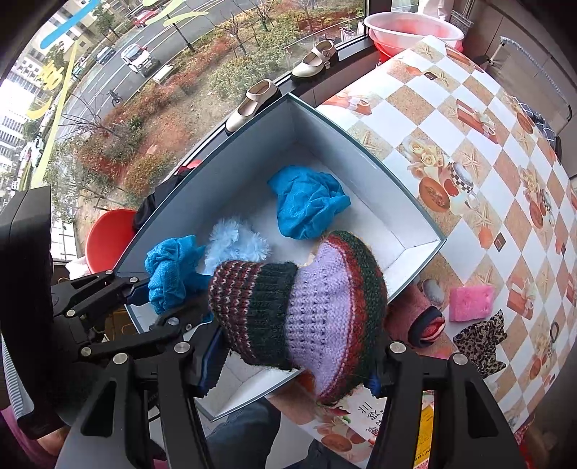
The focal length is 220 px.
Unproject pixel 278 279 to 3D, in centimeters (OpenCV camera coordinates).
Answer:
(-0.5, 1.3, 9.0)

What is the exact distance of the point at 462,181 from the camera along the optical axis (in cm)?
23.9

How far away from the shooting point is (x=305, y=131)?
231mm

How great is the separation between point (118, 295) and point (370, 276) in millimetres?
170

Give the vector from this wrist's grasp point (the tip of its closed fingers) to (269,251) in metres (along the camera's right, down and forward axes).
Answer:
(-0.028, -0.031, 0.142)

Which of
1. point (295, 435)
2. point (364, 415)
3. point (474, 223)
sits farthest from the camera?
point (295, 435)

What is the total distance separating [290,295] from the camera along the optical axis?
8.6cm

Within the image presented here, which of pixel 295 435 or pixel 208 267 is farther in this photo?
pixel 295 435

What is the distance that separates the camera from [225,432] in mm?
301

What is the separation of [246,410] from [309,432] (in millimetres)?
241

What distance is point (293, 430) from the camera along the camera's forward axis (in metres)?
0.730

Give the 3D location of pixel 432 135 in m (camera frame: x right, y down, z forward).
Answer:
(0.211, -0.166, 0.251)

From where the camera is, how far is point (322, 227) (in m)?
0.230

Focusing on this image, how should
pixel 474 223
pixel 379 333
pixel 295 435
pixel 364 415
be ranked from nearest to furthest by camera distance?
1. pixel 379 333
2. pixel 364 415
3. pixel 474 223
4. pixel 295 435

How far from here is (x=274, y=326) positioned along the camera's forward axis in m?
0.082

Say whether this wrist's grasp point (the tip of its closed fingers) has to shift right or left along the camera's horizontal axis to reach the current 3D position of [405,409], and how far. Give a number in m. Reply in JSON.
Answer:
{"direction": "right", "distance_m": 0.031}

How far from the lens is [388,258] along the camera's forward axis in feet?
0.817

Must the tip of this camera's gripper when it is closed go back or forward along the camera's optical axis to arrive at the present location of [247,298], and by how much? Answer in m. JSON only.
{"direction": "back", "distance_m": 0.043}

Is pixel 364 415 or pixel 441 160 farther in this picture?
pixel 441 160

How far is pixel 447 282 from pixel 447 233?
6.4cm

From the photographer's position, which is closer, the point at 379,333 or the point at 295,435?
the point at 379,333

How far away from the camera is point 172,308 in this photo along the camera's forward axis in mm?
130

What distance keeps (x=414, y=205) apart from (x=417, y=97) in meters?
0.250

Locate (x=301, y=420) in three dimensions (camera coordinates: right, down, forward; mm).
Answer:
(15, 245, 244)

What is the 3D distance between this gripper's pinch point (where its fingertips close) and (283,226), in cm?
12.2

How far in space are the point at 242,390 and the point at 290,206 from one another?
0.217 m
